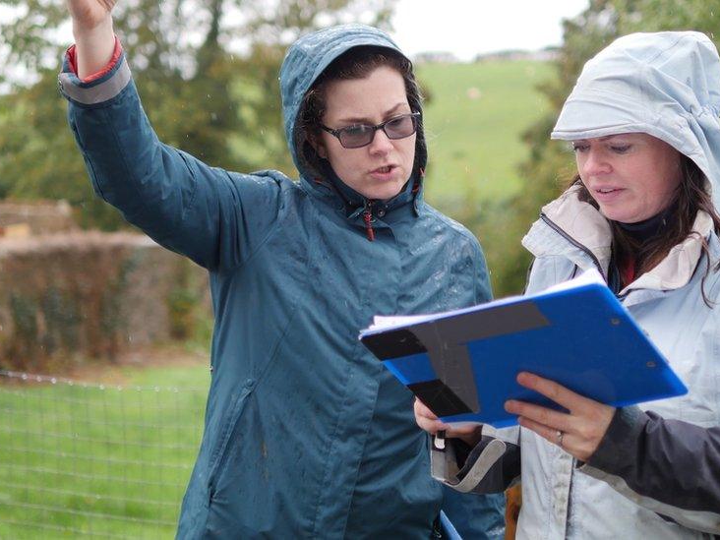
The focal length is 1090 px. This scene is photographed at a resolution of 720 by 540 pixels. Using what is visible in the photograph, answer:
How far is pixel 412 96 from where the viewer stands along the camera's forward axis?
307cm

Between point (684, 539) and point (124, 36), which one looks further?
point (124, 36)

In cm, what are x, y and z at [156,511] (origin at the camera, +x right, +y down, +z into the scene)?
(-130, 155, 698)

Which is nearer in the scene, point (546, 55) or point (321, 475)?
point (321, 475)

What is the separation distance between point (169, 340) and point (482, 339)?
18123mm

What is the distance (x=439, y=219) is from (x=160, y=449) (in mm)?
6205

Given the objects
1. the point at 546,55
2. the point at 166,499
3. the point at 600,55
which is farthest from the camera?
the point at 546,55

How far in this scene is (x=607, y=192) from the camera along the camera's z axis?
2323 mm

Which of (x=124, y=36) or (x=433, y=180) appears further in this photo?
(x=433, y=180)

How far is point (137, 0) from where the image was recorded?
22845mm

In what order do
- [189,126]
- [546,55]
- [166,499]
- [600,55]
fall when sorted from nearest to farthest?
[600,55], [166,499], [189,126], [546,55]

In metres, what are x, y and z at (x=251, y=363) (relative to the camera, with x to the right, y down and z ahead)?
(-0.27, 0.23, 2.71)

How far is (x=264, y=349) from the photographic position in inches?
106

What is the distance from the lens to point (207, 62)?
23.7m

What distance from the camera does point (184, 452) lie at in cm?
899

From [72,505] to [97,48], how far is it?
214 inches

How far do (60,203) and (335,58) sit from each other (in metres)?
24.3

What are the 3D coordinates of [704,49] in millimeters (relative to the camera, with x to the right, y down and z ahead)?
(720, -460, 2264)

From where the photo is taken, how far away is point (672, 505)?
6.65 feet

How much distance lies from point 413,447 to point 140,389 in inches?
94.0

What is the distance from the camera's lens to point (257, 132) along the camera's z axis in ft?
77.1

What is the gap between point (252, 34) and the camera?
2362cm

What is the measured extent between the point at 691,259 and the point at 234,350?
1164 millimetres
